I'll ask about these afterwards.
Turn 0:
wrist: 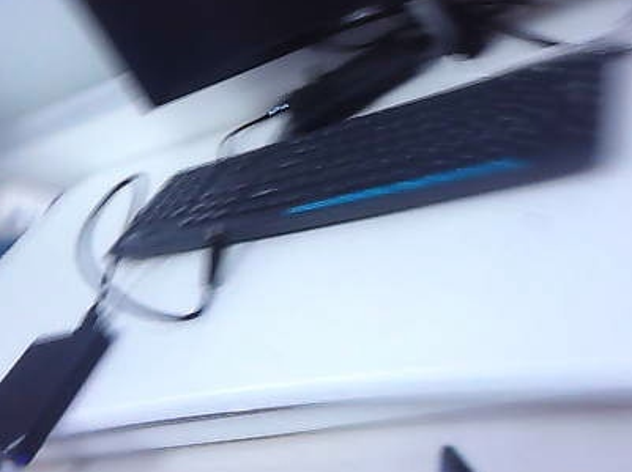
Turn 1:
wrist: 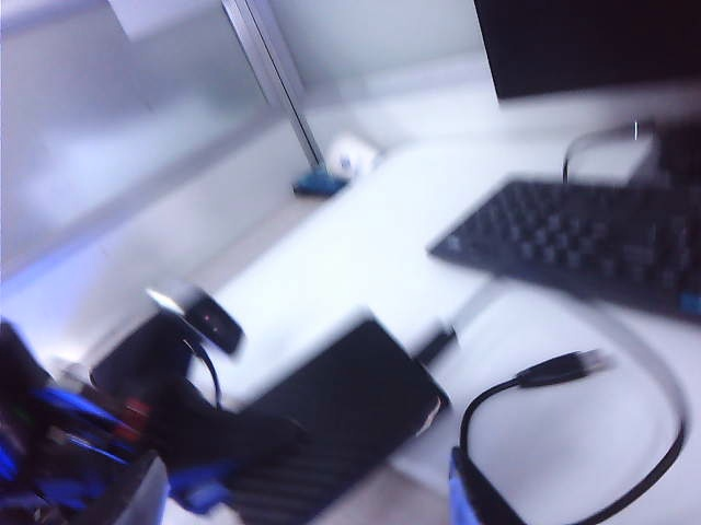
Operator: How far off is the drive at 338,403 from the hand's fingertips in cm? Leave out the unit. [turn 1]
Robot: 16
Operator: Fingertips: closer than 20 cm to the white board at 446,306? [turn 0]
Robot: Nope
